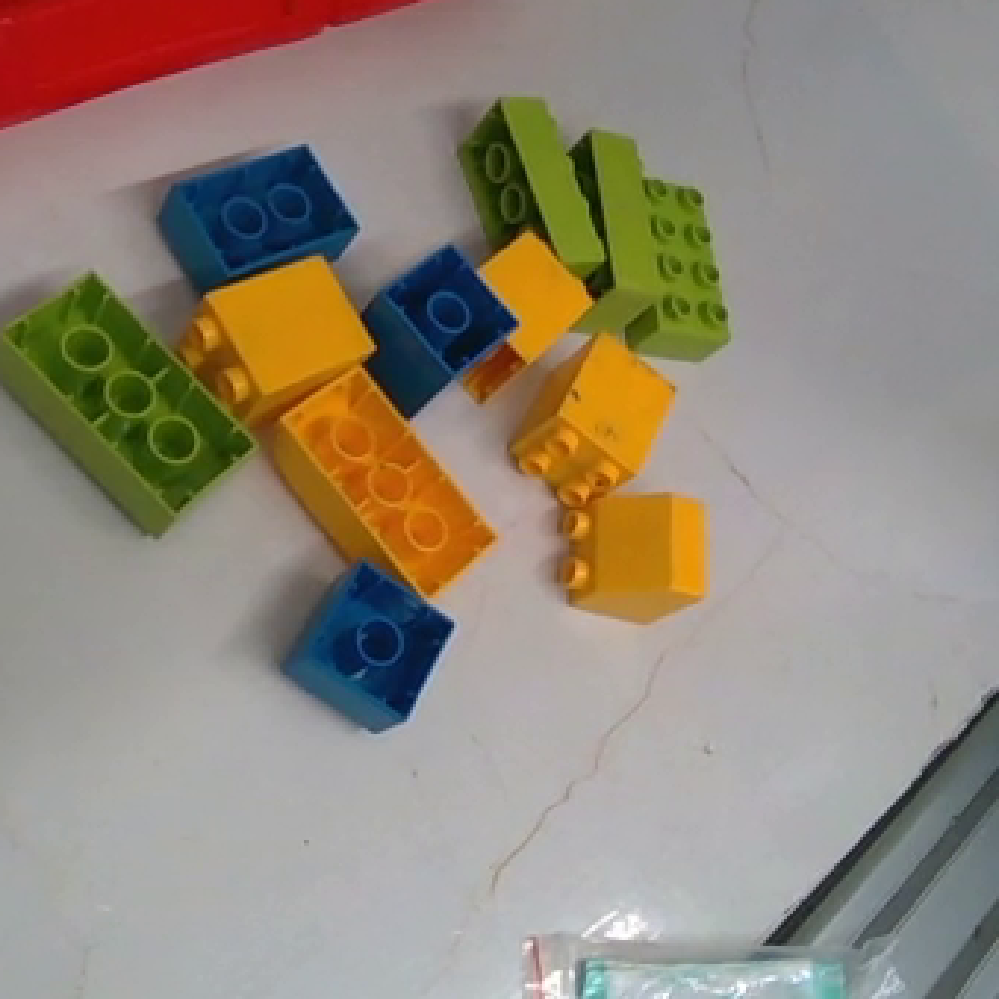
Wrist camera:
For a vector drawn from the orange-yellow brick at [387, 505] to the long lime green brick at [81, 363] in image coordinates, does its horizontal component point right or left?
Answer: Left
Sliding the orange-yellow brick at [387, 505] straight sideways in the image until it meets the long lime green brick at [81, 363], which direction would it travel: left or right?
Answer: Left
